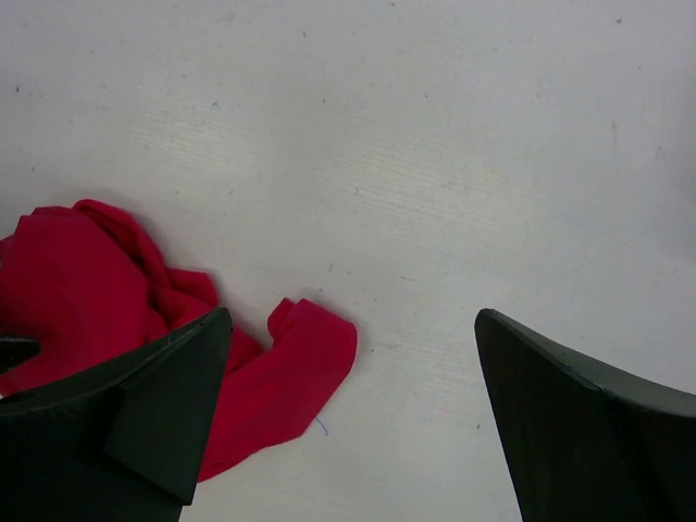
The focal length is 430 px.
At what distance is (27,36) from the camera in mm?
333

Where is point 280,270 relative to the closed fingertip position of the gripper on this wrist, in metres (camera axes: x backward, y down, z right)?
(-0.202, -0.016, -0.061)

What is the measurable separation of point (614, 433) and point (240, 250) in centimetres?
31.4

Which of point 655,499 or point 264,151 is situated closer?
point 655,499

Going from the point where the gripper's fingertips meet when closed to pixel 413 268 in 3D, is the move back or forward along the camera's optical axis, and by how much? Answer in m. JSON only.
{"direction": "forward", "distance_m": 0.201}

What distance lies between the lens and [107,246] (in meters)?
0.304

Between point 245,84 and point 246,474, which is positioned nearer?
point 245,84

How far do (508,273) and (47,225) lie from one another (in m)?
0.342

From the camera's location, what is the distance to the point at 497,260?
0.350 meters

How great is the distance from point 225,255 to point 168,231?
5.1 cm

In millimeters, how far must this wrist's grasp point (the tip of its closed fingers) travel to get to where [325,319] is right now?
186

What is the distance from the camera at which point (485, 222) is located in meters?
0.346

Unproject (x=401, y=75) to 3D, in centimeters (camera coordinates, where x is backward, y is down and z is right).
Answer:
(-33.5, -15.1, 3.5)

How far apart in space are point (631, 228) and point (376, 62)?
24.6 centimetres

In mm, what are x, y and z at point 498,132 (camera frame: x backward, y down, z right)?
(-339, -108, 113)

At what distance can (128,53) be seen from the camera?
33.4 centimetres

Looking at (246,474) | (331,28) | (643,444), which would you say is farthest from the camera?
(246,474)

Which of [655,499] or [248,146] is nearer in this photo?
[655,499]

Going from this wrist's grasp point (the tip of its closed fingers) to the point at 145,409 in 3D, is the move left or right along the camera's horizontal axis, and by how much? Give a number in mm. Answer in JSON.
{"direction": "left", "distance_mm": 43}

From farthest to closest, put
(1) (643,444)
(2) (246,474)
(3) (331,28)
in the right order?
(2) (246,474) → (3) (331,28) → (1) (643,444)

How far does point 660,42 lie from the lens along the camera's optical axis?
0.332 m

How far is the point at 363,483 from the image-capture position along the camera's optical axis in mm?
371

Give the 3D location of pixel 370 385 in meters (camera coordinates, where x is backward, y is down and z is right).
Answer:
(-0.361, 0.099, 0.011)

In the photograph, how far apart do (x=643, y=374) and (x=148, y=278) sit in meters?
0.416

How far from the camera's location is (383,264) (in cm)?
35.0

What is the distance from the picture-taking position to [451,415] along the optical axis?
0.364 meters

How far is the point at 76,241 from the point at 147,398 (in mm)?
257
